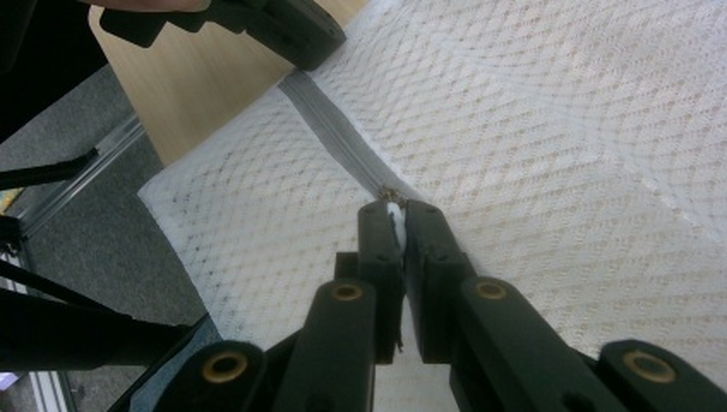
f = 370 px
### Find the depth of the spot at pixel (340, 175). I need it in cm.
16.4 cm.

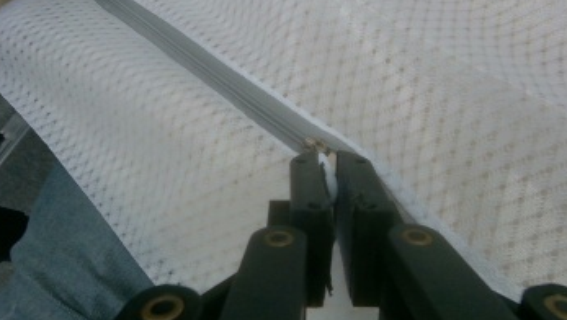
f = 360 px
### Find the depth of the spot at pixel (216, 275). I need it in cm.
16.3 cm.

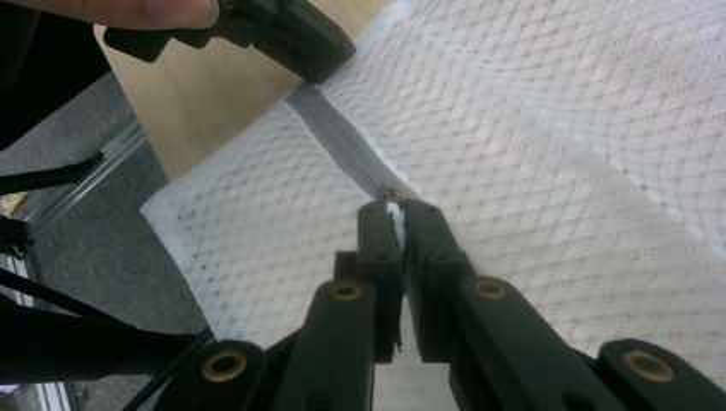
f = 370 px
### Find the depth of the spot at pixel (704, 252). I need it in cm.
11.8 cm.

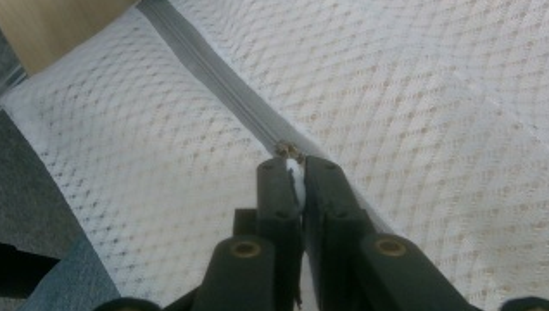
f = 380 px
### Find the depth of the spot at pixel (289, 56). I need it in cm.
17.4 cm.

